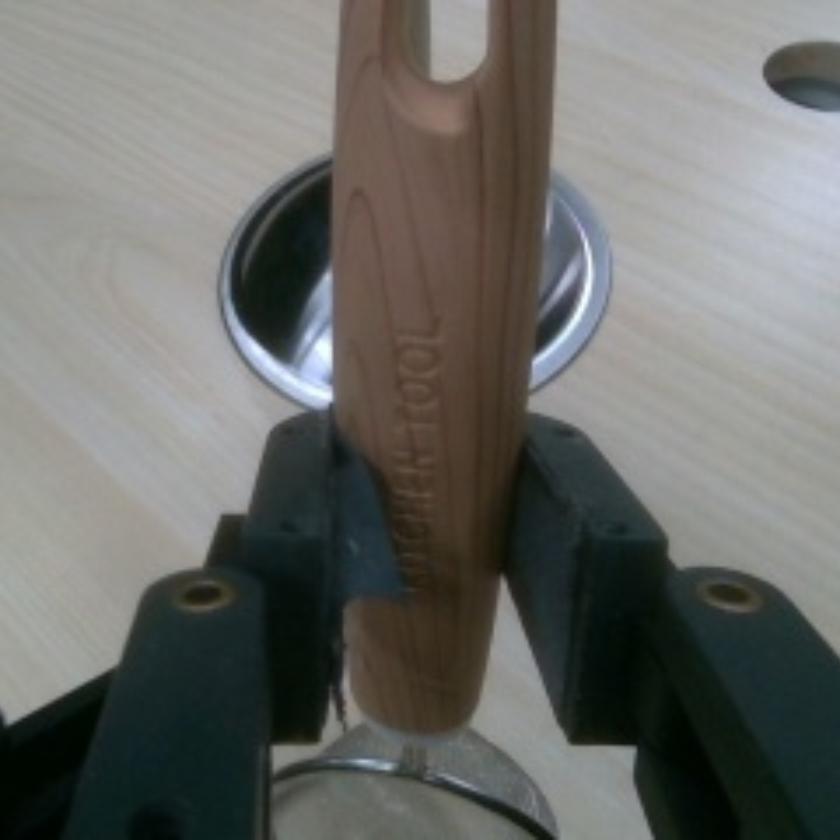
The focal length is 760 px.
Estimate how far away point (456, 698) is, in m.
0.108
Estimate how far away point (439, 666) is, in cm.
10.3
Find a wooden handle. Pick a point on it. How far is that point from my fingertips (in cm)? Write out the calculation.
Where the fingertips would meet: pixel (408, 463), depth ~ 11.2 cm
Wooden handle: pixel (439, 145), depth ~ 7.5 cm
Ahead = object depth - fingertip depth = 7.5 - 11.2 = -3.7 cm
Right of the fingertips ~ 0.0 cm
Down from the fingertips ~ -3.4 cm
Distance = sqrt(ahead**2 + right**2 + down**2) = sqrt((-3.7)**2 + 0.0**2 + (-3.4)**2) = 5.0 cm
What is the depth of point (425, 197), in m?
0.077
